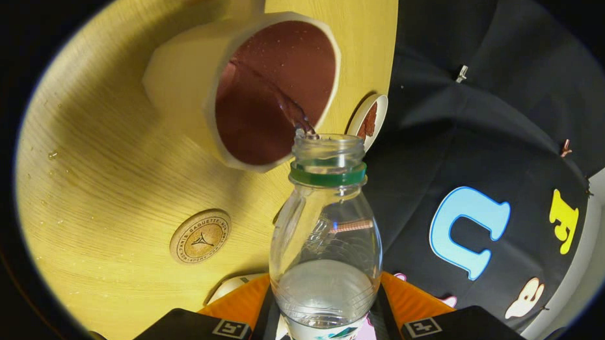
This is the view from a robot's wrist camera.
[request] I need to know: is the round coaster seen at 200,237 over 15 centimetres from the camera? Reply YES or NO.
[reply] YES
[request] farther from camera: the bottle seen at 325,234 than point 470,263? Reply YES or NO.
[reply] NO
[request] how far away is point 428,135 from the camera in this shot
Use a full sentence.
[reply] The depth of point 428,135 is 70.3 centimetres.
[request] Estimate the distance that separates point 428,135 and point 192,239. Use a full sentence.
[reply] The straight-line distance between point 428,135 and point 192,239 is 81.7 centimetres.
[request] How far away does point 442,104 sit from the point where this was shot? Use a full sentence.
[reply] The photo places point 442,104 at a depth of 74.7 centimetres.
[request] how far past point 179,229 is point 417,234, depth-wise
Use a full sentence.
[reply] The difference in camera distance, point 417,234 minus point 179,229, is 34.0 centimetres.
